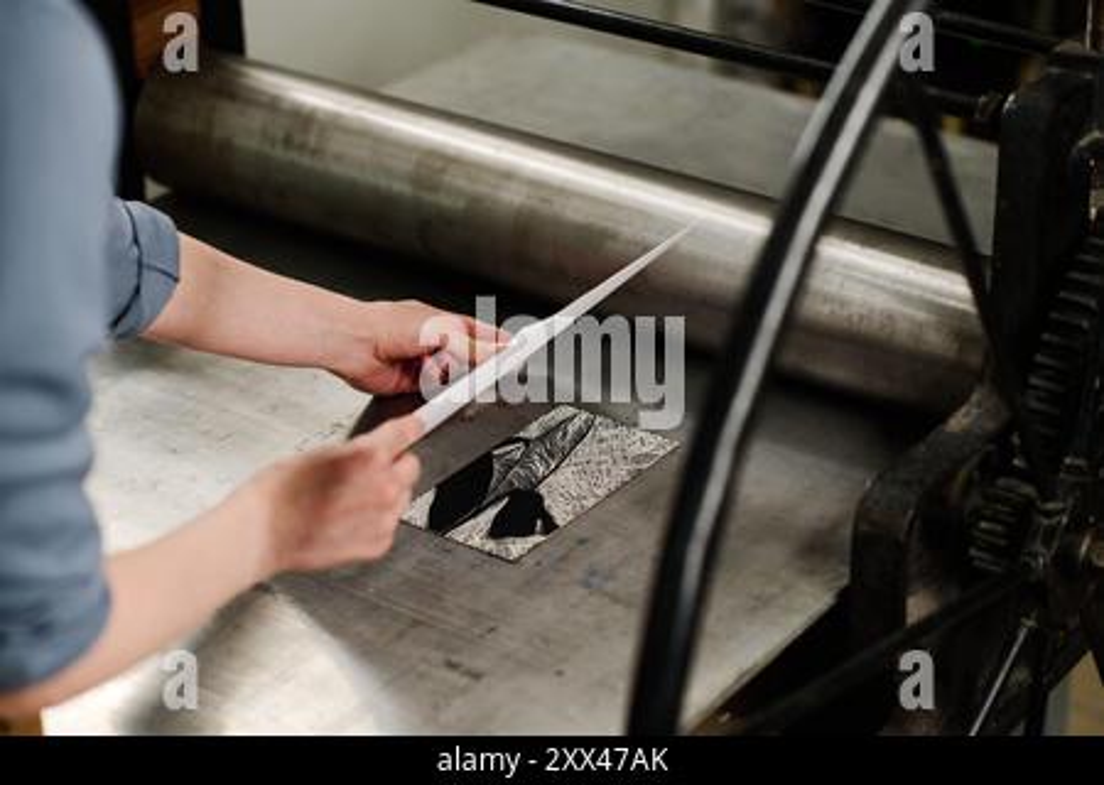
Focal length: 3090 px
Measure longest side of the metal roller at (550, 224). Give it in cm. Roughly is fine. About 76 centimeters
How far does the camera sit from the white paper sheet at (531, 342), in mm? About 2378 millimeters
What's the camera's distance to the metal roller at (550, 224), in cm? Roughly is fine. About 270 centimeters
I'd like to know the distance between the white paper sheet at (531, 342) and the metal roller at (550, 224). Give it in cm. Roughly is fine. About 34 centimeters
